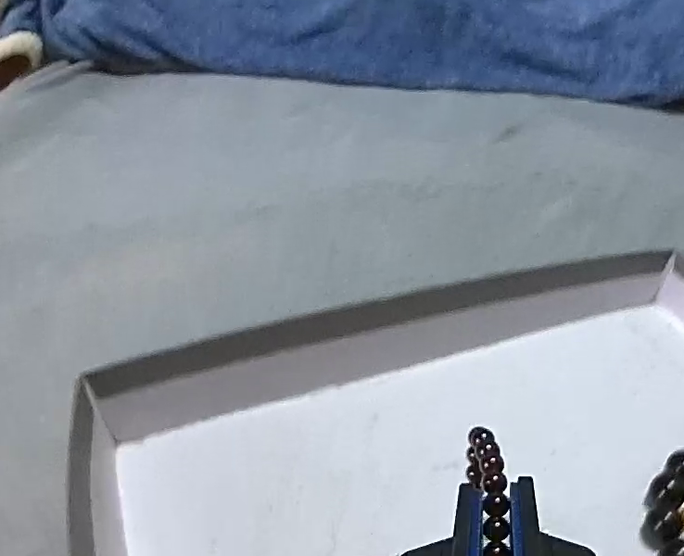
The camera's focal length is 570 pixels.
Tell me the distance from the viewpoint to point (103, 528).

about 160 mm

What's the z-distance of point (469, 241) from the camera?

about 357 mm

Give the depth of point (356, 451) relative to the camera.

about 205 mm

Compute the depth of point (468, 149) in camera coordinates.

about 510 mm

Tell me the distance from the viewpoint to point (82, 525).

about 147 mm

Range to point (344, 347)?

about 228 mm

